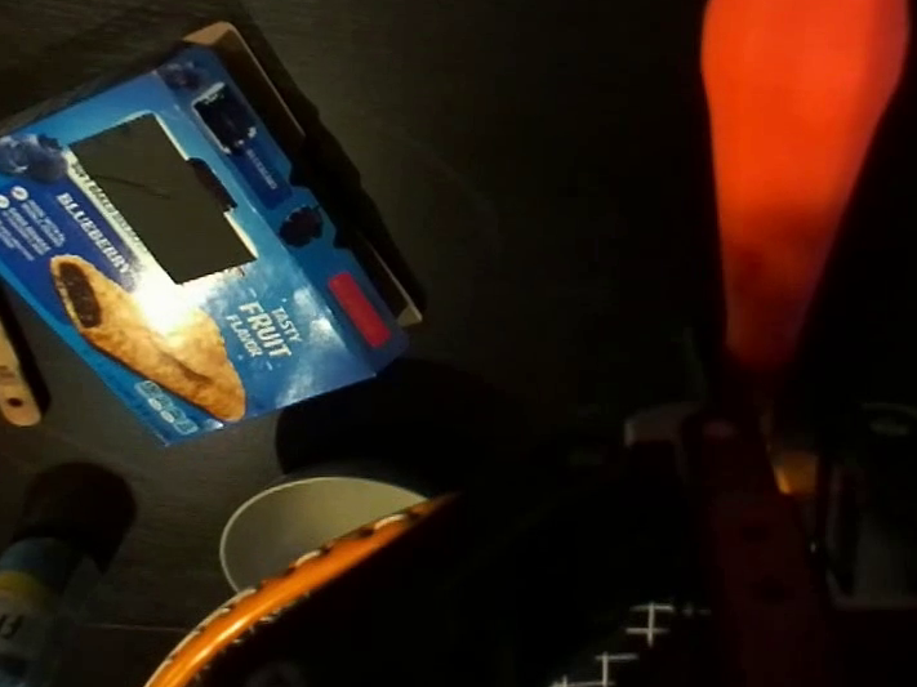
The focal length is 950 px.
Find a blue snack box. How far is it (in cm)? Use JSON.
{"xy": [121, 200], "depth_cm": 46.0}
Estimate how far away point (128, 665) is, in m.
0.775
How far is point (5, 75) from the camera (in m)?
0.469
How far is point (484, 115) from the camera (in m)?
0.485
